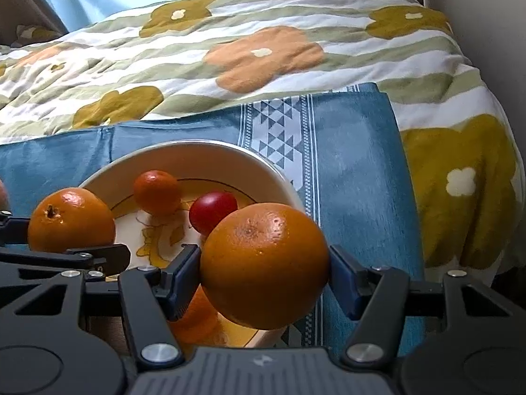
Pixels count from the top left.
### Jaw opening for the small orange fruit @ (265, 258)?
about 4.7 cm

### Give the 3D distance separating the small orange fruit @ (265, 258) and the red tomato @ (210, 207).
about 12.5 cm

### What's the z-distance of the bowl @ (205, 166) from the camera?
about 27.9 cm

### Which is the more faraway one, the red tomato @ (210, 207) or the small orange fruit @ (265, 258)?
the red tomato

